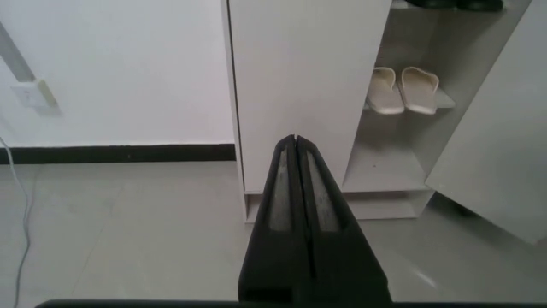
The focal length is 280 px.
In this photo, of the floor at column 128, row 231 and the closed door at column 299, row 77, the more distant one is the floor.
The depth at pixel column 283, row 47 is 0.513 m.
Between the floor at column 128, row 231 and pixel column 379, row 63, the distance is 0.952 m.
The direct distance between pixel column 437, row 48 and pixel column 283, row 47 works out to 0.540 m.
From the viewpoint of this photo, pixel column 248, row 210 is 0.885 m away.
Straight-line distance, the closed door at column 299, row 77 to pixel column 19, row 56: 0.835 m.
